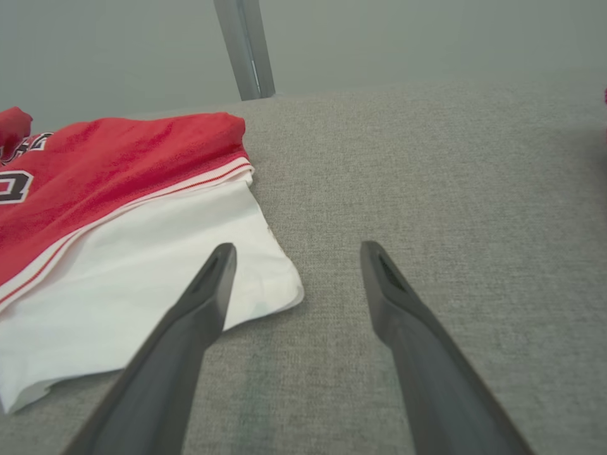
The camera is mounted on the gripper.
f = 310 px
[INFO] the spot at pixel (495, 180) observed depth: 7.0 inches
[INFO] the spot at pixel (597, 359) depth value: 4.3 inches
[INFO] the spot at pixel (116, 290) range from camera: 5.8 inches
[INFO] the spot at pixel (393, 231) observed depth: 6.2 inches
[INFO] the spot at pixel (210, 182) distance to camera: 7.1 inches
